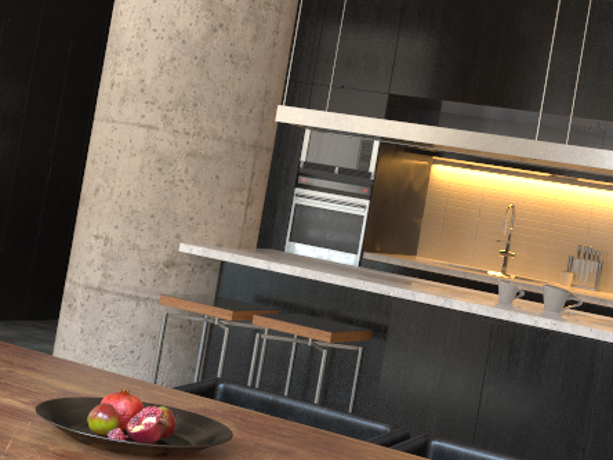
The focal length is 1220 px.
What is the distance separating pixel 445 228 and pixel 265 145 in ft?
10.6

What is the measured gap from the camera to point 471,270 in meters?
9.71

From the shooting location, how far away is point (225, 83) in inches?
272

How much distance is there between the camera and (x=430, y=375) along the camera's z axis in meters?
6.02

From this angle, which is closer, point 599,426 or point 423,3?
point 599,426

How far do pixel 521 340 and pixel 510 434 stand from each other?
0.44 meters

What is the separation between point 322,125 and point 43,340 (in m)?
3.13

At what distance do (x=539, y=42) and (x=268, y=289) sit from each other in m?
3.11

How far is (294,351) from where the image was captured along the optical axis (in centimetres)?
652

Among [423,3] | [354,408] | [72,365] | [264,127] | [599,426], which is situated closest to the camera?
[72,365]

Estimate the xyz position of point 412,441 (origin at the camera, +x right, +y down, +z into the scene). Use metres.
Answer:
(0.30, 0.59, 3.43)

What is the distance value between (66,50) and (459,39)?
2976 mm

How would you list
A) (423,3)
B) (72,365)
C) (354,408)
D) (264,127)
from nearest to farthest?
(72,365), (354,408), (264,127), (423,3)

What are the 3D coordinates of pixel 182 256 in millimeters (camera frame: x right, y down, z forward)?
(-691, 145, 6925)

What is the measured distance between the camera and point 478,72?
891cm

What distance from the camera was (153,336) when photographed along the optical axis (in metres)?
6.92

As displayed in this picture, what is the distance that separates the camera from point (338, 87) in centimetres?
948

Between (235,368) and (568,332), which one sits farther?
(235,368)

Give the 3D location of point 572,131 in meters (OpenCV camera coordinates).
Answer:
(2.10, -0.78, 9.59)

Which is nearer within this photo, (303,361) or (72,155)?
(303,361)

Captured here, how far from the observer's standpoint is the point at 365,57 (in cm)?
938

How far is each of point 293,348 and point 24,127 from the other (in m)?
3.57

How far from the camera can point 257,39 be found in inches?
275
